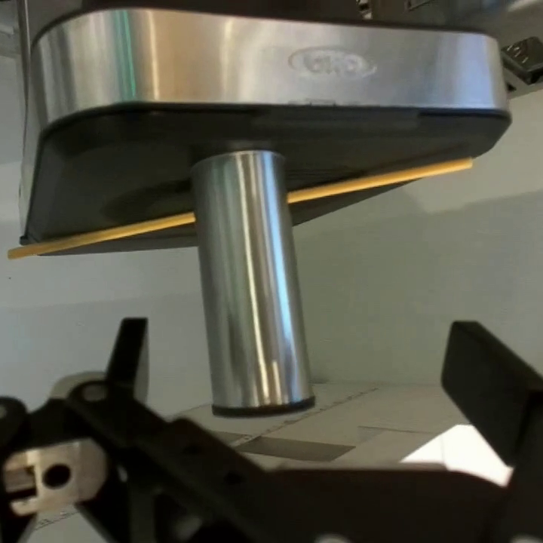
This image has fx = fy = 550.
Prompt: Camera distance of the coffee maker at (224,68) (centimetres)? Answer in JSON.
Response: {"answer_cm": 15.5}

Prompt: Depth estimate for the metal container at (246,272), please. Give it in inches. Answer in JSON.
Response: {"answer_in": 6.6}

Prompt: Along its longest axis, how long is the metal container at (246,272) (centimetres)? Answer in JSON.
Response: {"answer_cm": 8.0}

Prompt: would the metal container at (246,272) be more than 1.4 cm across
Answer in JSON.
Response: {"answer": true}

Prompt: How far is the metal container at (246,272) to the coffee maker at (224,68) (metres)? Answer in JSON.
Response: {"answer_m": 0.059}

